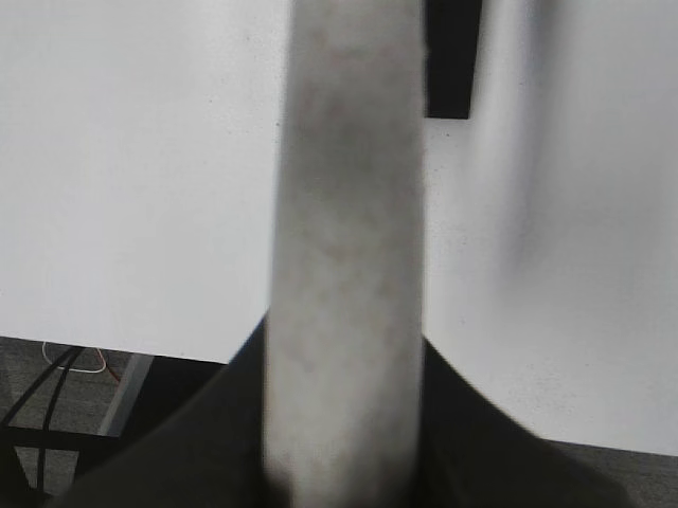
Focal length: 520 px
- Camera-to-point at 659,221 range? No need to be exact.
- 26 cm
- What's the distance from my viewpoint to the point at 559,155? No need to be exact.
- 26 cm
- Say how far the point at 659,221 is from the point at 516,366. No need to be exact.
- 11 cm
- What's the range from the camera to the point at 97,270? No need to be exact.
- 33 cm
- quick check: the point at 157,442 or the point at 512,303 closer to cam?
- the point at 157,442
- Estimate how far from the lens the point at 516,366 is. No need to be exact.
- 30 cm
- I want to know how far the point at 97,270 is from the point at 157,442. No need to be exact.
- 29 cm
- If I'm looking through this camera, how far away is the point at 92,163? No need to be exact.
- 31 cm
